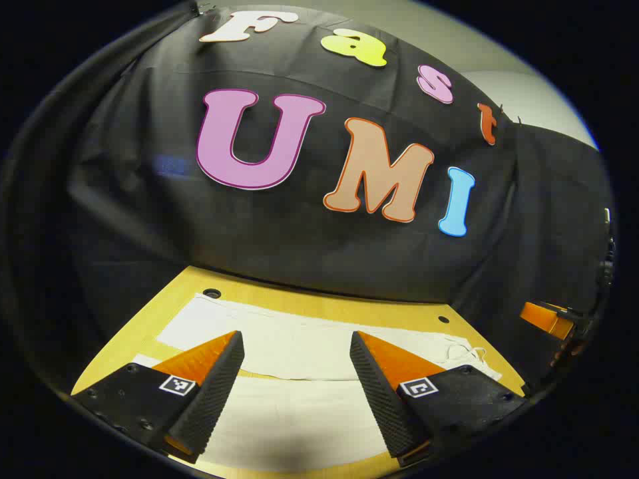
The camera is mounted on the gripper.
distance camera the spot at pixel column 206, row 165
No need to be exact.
39 cm.

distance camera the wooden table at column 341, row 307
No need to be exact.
54 cm.

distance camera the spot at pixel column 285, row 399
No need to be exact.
24 cm.

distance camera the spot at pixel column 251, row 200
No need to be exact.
45 cm.

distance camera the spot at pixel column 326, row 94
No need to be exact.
38 cm.

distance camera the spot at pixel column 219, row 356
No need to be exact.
9 cm.

